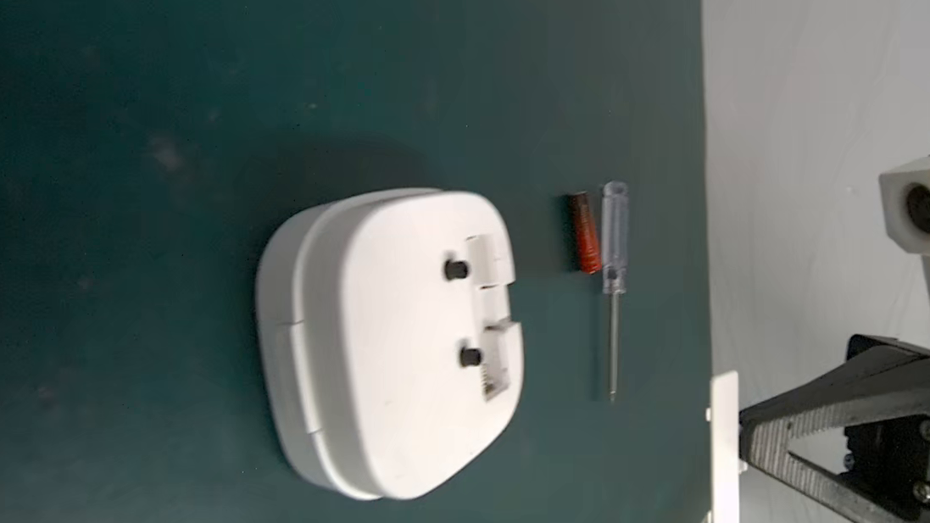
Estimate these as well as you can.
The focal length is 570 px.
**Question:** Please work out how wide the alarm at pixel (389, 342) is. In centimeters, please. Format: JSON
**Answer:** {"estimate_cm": 9.2}

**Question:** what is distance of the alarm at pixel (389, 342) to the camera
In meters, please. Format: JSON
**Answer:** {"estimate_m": 0.164}

